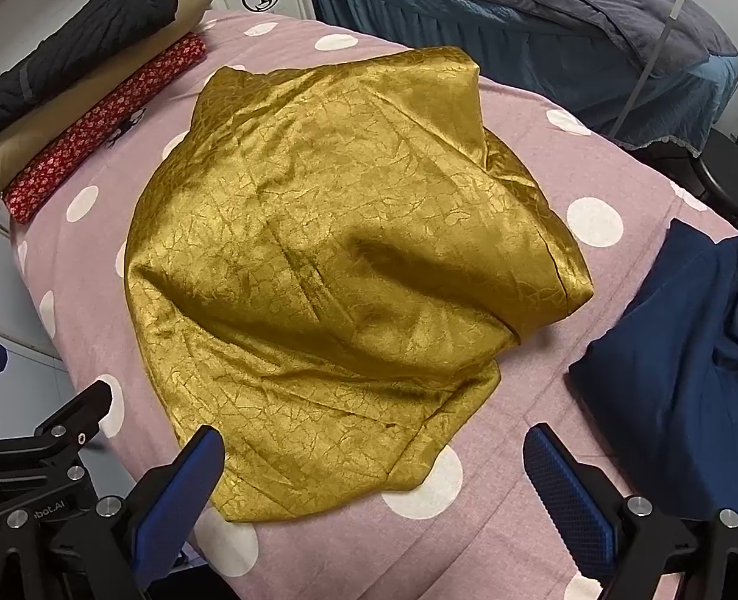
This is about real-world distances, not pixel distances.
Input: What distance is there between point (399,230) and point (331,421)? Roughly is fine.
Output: They're about 15 cm apart.
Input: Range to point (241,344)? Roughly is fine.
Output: Approximately 28 cm.
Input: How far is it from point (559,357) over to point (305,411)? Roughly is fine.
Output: Estimated: 22 cm.
